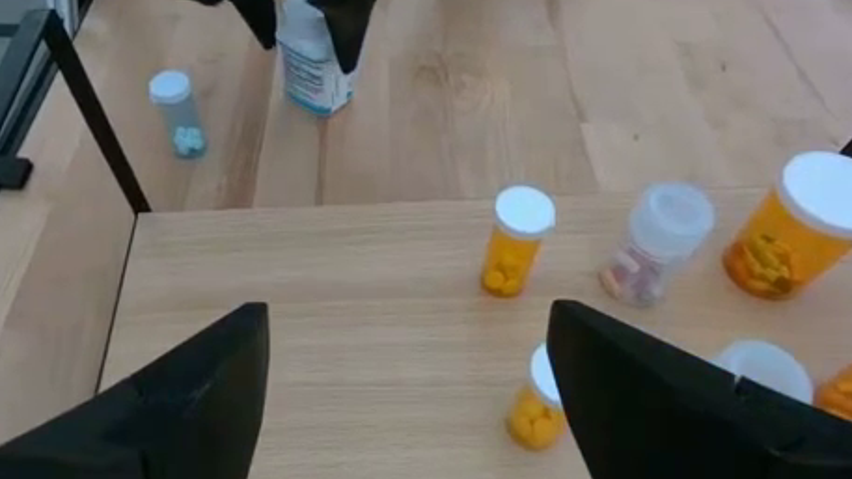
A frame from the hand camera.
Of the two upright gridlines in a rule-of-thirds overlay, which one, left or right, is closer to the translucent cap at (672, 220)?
Right.
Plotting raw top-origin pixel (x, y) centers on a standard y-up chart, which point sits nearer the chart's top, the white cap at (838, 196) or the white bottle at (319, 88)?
The white cap.
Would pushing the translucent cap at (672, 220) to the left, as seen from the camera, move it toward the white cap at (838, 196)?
No.
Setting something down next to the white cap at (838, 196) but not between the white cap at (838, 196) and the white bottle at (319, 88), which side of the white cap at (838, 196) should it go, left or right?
Right.
